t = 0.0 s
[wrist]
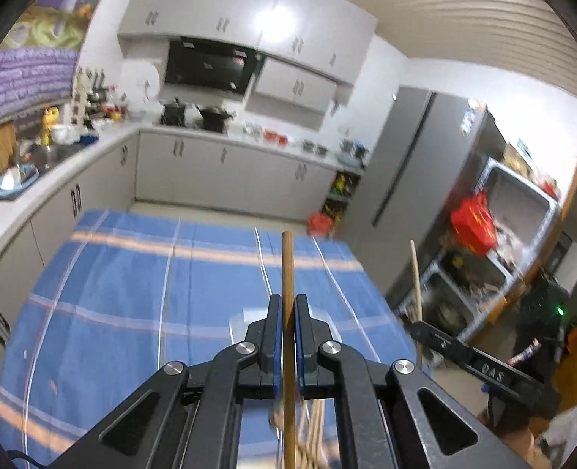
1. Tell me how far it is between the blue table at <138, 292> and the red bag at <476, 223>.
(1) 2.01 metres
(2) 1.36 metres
2
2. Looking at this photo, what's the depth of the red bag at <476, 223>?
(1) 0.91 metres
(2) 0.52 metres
1
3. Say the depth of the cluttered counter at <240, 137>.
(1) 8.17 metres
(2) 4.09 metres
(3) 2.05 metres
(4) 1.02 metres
3
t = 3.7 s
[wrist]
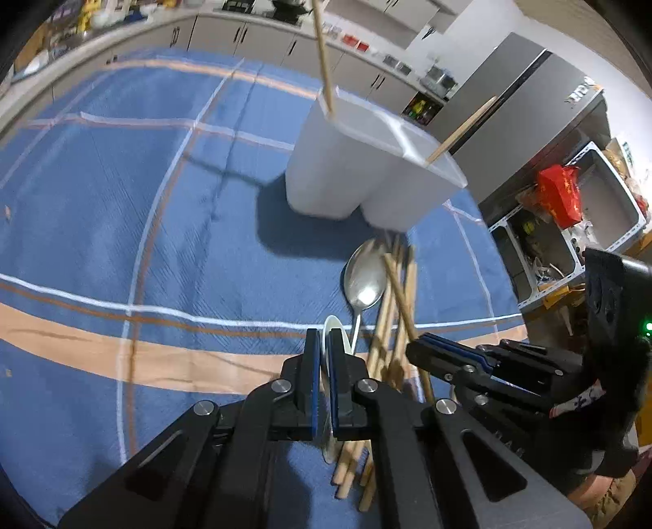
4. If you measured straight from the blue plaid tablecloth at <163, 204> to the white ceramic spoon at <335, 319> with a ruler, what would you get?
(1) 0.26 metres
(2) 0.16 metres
2
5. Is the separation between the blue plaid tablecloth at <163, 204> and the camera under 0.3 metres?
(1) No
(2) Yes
2
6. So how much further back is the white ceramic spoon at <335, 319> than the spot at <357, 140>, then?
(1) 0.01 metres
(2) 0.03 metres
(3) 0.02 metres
2
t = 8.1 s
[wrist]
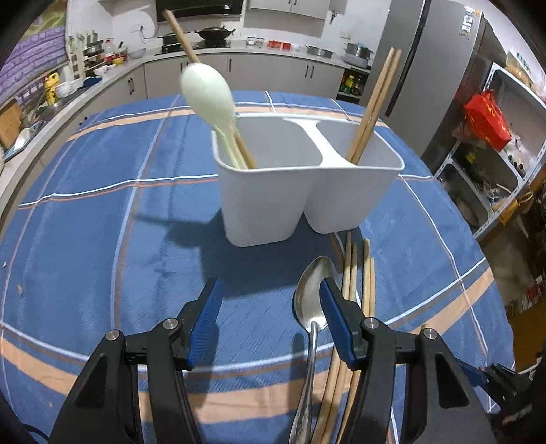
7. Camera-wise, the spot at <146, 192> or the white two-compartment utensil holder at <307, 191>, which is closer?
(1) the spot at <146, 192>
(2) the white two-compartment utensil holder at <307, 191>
2
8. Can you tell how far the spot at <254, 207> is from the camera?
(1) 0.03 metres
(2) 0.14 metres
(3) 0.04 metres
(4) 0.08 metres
2
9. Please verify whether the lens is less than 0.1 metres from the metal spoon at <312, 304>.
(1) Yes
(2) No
2
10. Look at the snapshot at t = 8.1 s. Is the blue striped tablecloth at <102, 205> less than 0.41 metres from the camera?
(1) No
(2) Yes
2
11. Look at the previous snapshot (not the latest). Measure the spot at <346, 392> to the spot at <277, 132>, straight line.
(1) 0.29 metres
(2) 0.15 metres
1
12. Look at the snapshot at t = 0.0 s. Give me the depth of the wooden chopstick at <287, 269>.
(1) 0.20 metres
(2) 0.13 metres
2
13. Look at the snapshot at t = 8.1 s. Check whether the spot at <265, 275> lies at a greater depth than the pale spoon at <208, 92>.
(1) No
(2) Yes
2
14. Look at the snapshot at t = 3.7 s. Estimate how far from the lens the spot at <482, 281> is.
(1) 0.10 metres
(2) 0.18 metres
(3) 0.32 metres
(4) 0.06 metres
3
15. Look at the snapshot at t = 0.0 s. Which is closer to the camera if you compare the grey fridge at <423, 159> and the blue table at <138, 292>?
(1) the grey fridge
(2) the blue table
2
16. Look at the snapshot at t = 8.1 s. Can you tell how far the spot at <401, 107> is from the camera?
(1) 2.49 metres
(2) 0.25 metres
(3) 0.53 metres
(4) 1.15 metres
4
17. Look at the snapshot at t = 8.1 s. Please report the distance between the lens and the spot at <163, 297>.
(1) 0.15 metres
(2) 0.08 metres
1
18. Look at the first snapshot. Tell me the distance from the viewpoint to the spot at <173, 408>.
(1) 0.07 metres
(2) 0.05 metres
2
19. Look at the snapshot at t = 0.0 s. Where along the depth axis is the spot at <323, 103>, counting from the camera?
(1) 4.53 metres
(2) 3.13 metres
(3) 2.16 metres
3
